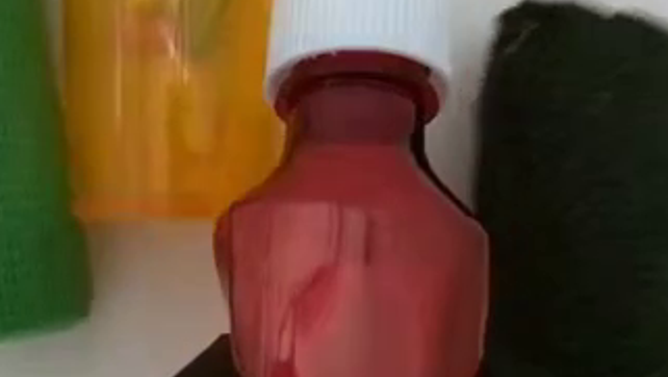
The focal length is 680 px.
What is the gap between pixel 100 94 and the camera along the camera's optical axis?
112mm

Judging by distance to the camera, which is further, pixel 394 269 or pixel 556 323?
pixel 556 323

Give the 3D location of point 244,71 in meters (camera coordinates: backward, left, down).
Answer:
(-0.113, 0.015, -0.019)

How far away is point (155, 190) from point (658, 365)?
0.293 feet

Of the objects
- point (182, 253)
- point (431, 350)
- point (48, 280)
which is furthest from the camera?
point (182, 253)

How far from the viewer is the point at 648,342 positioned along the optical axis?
0.114 meters

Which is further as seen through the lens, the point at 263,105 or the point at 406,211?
the point at 263,105

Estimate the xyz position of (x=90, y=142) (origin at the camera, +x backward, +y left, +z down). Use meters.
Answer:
(-0.115, 0.042, -0.008)

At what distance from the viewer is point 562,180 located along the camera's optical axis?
0.384 ft

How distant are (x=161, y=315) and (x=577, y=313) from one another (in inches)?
3.24

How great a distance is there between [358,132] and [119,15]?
0.160 feet

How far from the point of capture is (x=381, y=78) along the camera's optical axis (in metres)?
0.092

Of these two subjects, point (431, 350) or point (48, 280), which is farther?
point (48, 280)

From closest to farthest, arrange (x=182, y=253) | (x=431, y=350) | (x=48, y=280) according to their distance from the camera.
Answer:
(x=431, y=350), (x=48, y=280), (x=182, y=253)

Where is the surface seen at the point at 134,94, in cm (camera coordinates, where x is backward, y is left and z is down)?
(-11.1, 3.3, -1.5)

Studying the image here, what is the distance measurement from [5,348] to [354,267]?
0.318 ft

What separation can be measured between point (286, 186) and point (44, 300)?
55 millimetres

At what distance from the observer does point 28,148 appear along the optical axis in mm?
112

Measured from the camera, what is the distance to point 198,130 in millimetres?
112

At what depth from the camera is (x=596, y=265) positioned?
115 mm

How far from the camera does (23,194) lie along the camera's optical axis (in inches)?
4.36

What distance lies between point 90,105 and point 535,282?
0.081 m

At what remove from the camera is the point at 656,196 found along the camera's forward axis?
0.118 meters
